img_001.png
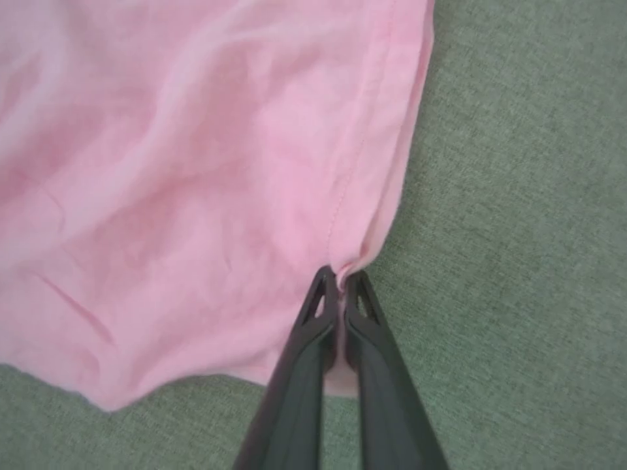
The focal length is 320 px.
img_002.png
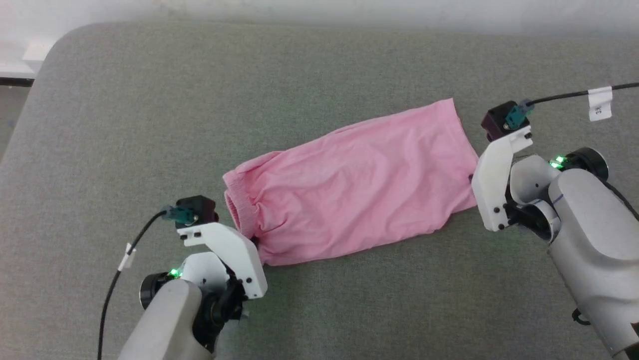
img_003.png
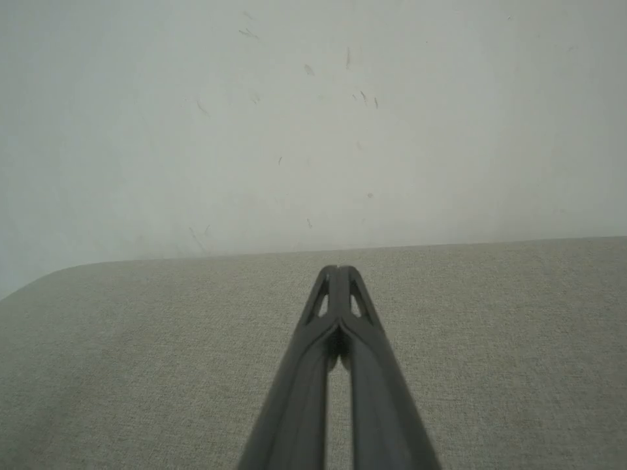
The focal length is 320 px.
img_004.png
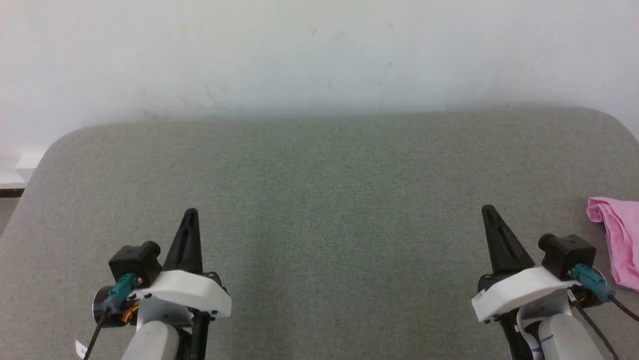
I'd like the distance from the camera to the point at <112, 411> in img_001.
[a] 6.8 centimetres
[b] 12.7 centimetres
b
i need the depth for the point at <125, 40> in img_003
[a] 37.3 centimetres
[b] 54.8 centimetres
b
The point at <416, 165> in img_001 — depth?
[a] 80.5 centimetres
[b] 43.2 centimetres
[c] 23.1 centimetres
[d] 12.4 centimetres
d
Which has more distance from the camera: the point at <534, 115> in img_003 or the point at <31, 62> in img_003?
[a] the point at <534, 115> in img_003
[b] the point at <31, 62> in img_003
b
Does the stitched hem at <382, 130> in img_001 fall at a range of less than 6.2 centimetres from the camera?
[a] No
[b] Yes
a
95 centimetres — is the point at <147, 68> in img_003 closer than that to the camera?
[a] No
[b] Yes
b
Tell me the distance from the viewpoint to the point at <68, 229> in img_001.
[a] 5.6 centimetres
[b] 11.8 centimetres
b
